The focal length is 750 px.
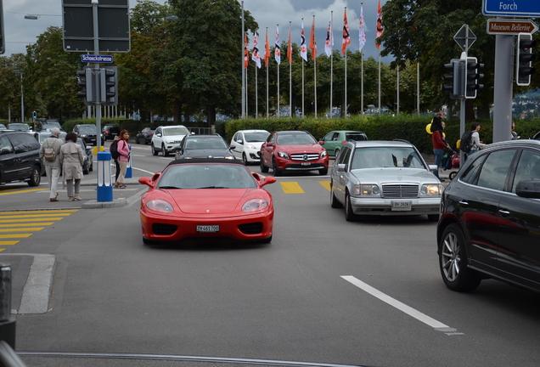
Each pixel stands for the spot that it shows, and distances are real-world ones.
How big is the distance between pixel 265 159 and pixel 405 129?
9.85 m

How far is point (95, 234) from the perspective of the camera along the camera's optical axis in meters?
12.9

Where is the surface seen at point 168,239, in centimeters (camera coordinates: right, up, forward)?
(-147, -81, 1095)

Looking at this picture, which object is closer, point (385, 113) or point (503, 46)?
point (503, 46)

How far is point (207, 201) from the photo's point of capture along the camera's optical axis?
11188mm

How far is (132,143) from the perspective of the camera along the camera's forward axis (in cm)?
7638

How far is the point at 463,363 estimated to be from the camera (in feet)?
17.4

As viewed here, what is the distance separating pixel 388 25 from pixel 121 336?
34.2m

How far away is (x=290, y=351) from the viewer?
563 centimetres

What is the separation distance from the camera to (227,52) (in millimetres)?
69375

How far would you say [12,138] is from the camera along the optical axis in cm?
2467

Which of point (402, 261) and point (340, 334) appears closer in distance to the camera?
point (340, 334)

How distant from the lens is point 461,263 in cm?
775

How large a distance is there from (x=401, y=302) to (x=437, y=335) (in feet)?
4.21

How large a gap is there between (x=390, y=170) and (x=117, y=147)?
36.9ft

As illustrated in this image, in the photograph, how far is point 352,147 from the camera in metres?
15.9

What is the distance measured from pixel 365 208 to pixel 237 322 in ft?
25.0

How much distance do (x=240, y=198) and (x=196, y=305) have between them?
4156mm

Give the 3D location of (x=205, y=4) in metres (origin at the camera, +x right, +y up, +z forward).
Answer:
(-5.78, 16.11, 67.88)

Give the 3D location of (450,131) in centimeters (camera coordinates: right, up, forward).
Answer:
(786, 228, 3281)

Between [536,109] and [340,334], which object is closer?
[340,334]

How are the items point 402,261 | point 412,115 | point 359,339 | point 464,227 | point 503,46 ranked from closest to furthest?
point 359,339 < point 464,227 < point 402,261 < point 503,46 < point 412,115

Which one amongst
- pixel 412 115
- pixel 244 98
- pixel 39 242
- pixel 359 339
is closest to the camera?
pixel 359 339
